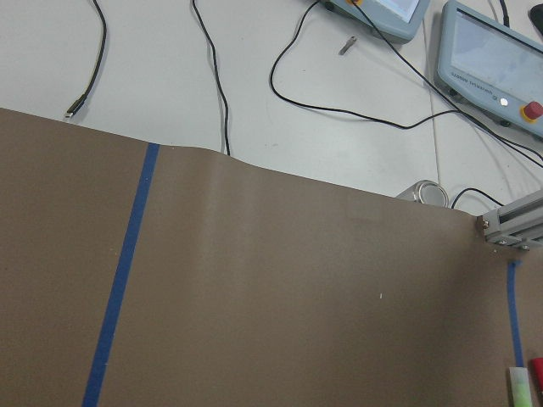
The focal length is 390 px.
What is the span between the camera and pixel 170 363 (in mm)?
306

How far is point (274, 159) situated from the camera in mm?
533

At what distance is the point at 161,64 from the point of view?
1.759 feet

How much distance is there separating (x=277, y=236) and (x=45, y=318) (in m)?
0.200

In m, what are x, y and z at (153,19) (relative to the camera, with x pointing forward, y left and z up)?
(0.560, 0.167, 0.264)

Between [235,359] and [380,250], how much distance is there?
0.594 ft

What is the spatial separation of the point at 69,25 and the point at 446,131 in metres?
0.584

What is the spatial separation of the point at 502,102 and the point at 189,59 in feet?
1.712

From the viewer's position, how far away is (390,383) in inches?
13.96

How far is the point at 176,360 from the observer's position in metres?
0.308

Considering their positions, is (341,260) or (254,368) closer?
(254,368)

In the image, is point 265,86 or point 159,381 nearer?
point 159,381

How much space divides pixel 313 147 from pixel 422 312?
0.884 feet

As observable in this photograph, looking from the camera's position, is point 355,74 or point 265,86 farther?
point 355,74

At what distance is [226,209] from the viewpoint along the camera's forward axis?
368 mm

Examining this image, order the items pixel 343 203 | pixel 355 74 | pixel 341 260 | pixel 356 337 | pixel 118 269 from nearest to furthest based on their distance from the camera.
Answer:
pixel 118 269, pixel 356 337, pixel 341 260, pixel 343 203, pixel 355 74

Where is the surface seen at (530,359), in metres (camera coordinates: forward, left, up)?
(0.408, -0.270, -0.162)

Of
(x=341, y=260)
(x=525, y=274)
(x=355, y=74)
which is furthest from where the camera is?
(x=355, y=74)

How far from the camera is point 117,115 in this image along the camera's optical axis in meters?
0.490

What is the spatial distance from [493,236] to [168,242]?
1.135 feet

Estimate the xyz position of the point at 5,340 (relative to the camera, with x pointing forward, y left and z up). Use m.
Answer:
(0.279, 0.190, -0.097)

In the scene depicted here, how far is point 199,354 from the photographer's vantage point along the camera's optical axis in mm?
315

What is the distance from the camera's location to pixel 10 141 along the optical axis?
1.088 feet
